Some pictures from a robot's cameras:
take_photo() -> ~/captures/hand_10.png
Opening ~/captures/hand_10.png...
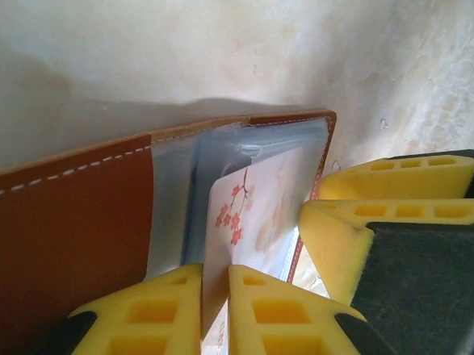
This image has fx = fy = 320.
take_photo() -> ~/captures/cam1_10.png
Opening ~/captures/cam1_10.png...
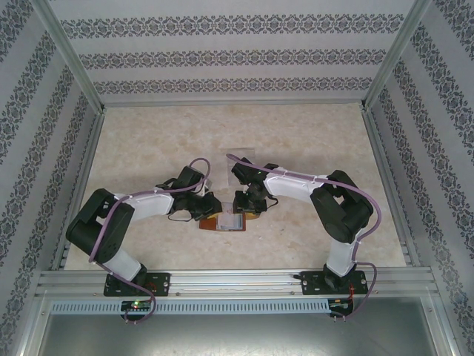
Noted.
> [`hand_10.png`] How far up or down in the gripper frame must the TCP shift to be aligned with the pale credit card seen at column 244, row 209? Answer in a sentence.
The gripper's vertical error to the pale credit card seen at column 244, row 209, expressed in its own frame, is 1.8 cm up.
